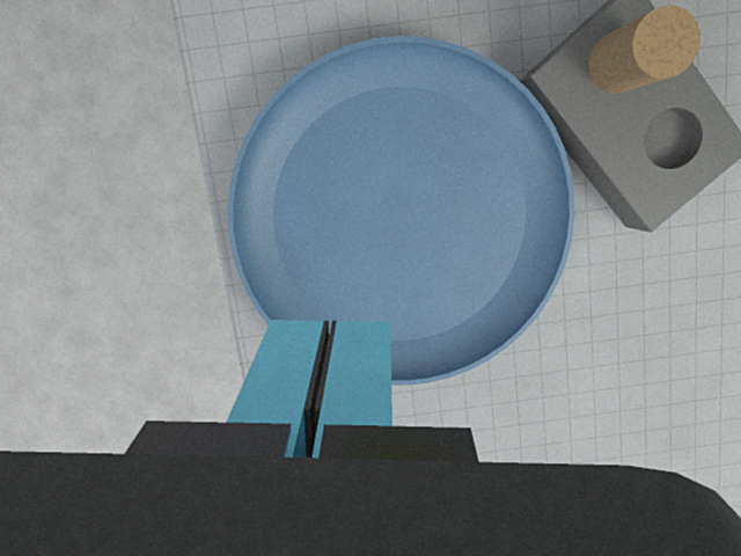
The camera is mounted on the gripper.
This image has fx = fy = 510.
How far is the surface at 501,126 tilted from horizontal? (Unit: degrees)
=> Around 20°.
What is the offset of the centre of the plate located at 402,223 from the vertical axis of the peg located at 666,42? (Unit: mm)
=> Around 101 mm.
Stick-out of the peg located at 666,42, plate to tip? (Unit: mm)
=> Around 31 mm.
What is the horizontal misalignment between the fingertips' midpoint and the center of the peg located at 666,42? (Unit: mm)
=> Around 133 mm.
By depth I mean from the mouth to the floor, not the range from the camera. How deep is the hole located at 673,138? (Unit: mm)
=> Around 8 mm.
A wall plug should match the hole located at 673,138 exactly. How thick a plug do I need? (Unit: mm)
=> Around 24 mm.
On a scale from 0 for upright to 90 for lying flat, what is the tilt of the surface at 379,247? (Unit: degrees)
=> Around 90°.
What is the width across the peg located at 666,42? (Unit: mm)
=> Around 22 mm.
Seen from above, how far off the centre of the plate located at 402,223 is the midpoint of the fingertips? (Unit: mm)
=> Around 32 mm.
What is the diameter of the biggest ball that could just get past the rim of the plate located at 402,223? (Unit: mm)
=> Around 137 mm.
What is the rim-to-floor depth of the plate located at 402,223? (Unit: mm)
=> Around 13 mm.
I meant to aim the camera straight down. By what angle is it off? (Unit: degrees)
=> Around 12°.
